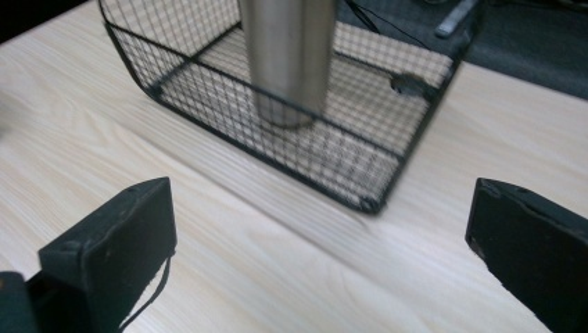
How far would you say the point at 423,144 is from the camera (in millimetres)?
333

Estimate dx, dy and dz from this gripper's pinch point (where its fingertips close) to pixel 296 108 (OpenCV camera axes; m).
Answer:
(-0.007, -0.054, 0.140)

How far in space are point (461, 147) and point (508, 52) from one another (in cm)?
147.3

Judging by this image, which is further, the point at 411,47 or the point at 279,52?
the point at 411,47

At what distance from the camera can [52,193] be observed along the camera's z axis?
30.5cm

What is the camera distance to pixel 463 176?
30.8 centimetres

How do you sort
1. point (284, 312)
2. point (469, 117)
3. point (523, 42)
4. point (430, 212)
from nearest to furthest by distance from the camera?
1. point (284, 312)
2. point (430, 212)
3. point (469, 117)
4. point (523, 42)

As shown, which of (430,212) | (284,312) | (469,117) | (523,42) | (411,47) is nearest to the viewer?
(284,312)

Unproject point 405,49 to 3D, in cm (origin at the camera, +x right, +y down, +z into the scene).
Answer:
(16.1, -16.8, 43.1)

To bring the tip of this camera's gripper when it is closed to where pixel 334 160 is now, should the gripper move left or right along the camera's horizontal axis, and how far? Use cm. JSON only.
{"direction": "right", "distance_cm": 3.5}

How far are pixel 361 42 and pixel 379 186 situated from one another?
247mm

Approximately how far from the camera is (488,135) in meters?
0.34

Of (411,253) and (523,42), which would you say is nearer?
(411,253)

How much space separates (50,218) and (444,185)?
38.8cm

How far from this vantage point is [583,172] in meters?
0.31

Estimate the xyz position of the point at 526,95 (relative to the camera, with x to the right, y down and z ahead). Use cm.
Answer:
(29.0, -8.9, 37.3)

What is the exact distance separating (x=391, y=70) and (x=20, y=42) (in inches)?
21.78

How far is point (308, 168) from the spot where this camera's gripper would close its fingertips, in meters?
0.20

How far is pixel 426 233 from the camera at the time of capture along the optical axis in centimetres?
27.4

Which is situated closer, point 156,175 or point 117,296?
point 117,296

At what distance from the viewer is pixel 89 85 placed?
0.40 m

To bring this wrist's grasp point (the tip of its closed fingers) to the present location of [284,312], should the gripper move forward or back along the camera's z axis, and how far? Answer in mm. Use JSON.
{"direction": "forward", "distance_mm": 127}

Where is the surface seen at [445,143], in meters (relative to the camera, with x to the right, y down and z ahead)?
(0.169, -0.025, 0.333)

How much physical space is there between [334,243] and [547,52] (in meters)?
1.74

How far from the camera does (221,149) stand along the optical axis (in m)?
0.33

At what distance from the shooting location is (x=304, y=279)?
25.3cm

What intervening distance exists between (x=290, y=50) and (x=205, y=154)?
14.2 centimetres
